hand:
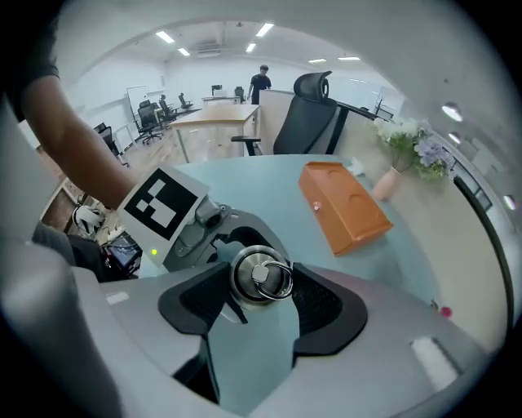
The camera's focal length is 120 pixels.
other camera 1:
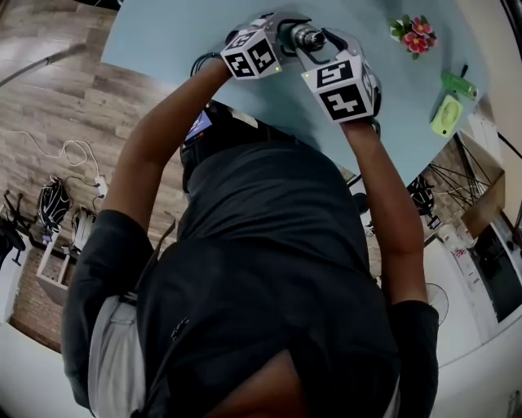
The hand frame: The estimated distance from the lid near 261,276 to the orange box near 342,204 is 10.0 inches.
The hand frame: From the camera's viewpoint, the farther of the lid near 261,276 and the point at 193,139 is the point at 193,139.
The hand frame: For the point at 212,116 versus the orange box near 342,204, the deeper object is the point at 212,116.
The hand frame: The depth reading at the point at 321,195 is 11.1 inches.
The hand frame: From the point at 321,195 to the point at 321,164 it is 4.7 inches.
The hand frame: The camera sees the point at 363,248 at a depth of 10.0 inches.
